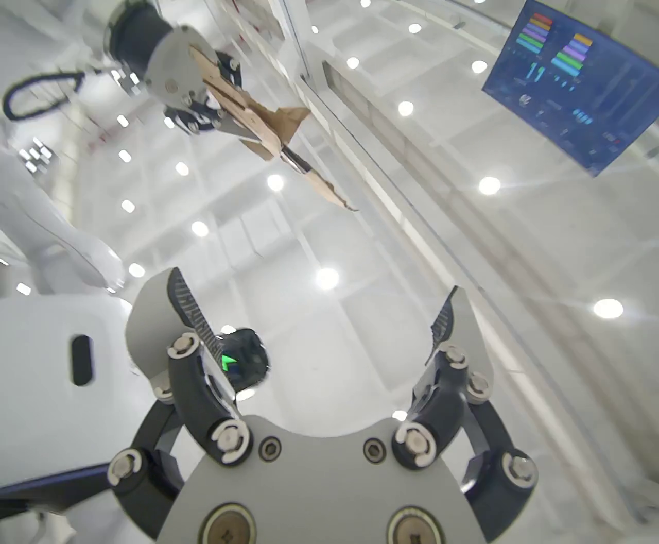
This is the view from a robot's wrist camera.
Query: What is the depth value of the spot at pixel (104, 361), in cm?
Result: approx. 30.8 centimetres
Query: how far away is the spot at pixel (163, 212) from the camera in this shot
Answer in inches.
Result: approx. 235.3 inches
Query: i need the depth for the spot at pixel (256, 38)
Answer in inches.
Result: approx. 226.4 inches
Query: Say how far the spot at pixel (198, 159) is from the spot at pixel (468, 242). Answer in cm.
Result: approx. 663.5 centimetres
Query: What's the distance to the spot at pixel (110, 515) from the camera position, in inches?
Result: approx. 10.9 inches
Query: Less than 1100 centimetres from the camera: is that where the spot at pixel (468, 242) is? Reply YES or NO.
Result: YES
